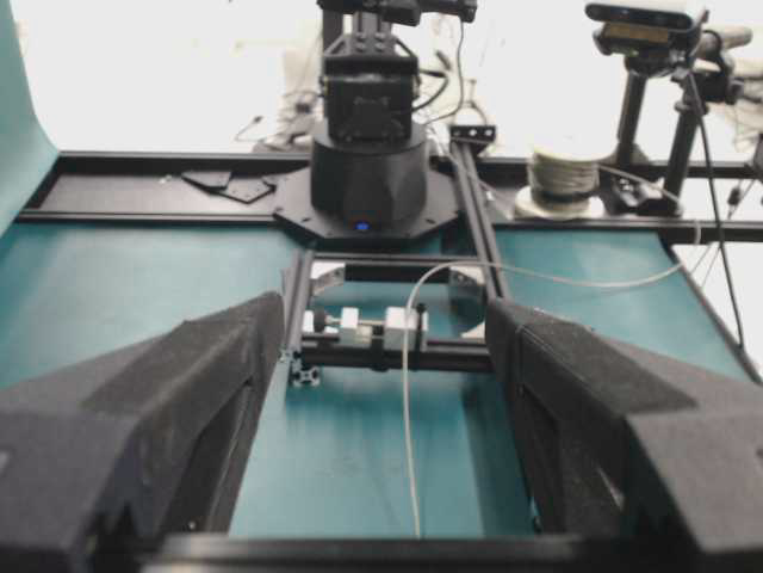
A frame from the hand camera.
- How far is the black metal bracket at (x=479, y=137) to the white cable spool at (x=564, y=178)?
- 15.8 cm
